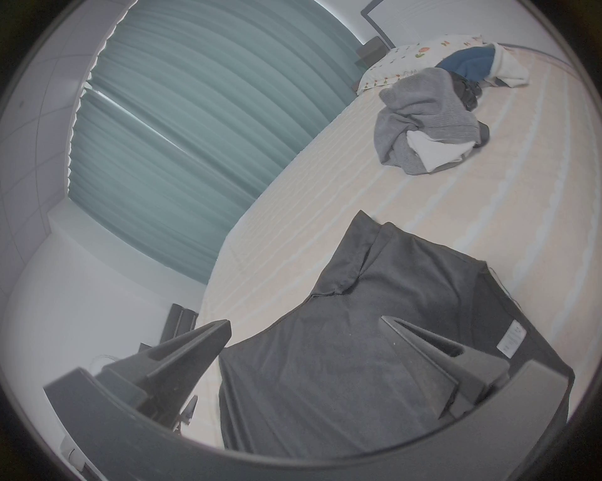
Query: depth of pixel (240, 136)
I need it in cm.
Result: Around 117.3 centimetres.
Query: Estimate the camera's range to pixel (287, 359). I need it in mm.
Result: About 246 millimetres.
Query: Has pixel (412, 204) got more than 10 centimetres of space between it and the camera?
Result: yes
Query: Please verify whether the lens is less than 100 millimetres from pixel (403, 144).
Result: no
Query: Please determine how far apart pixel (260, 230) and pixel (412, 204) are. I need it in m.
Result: Roughly 0.661 metres in a straight line.
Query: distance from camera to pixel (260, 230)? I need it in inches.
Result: The camera is 30.5 inches from pixel (260, 230).
